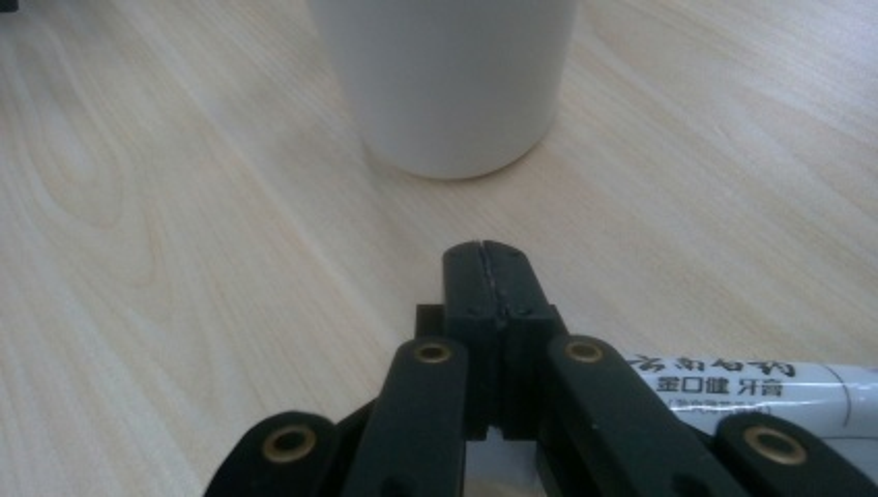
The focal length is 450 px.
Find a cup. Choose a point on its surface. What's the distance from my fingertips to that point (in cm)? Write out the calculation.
Where the fingertips would meet: at (473, 274), depth ≈ 11.2 cm
Cup: at (450, 65), depth ≈ 10.3 cm
Forward = object depth - fingertip depth = 10.3 - 11.2 = -0.9 cm
Right of the fingertips ≈ -0.6 cm
Down from the fingertips ≈ -4.8 cm
Straight-line distance = √(forward² + right² + down²) = √((-0.9)² + (-0.6)² + (-4.8)²) = 4.9 cm
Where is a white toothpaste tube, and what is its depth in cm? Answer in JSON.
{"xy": [821, 396], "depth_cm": 7.6}
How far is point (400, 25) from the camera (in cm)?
9.4
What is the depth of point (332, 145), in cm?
16.0
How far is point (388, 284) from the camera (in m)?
0.135
